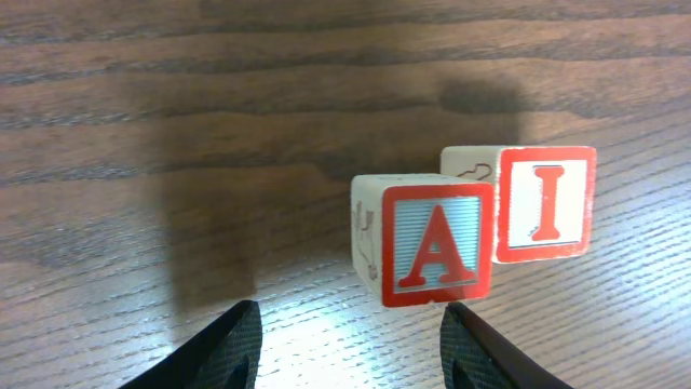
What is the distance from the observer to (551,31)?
11.9 cm

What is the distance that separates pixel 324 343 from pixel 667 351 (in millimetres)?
155

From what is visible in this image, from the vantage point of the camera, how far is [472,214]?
0.277 feet

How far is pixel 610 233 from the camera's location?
137 mm

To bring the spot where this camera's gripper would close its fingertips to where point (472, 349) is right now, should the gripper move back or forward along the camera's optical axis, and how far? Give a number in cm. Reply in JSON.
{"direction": "back", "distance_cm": 2.3}

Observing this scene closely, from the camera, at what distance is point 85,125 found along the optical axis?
0.296 feet

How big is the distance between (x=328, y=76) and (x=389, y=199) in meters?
0.045

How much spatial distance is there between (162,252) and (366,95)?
75 millimetres

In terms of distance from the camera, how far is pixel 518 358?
0.208 ft

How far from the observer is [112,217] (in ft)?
0.310

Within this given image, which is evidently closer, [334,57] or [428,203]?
[428,203]

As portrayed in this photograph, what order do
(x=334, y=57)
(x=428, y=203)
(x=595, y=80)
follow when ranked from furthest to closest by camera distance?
(x=595, y=80), (x=334, y=57), (x=428, y=203)

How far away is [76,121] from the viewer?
0.294 ft

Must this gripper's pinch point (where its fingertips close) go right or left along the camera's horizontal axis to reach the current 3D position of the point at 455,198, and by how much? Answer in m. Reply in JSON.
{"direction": "right", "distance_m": 0.026}

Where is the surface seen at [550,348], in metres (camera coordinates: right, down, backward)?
(0.080, 0.060, -0.137)

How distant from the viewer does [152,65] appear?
0.303 feet

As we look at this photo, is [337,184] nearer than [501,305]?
Yes

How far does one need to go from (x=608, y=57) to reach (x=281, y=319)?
14.6cm

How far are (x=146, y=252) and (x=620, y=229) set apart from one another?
169 mm

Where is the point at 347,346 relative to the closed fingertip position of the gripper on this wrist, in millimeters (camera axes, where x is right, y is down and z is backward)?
(1, 16, -20)

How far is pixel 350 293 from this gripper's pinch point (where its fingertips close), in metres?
0.019

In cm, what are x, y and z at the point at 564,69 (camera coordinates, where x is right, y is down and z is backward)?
(7.6, -4.4, -12.2)

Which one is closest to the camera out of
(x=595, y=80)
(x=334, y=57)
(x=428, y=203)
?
(x=428, y=203)

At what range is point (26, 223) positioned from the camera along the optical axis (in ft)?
0.296

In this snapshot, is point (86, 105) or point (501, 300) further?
point (501, 300)

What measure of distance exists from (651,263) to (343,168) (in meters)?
0.137

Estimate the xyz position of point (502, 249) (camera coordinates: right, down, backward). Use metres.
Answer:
(0.039, 0.014, -0.089)
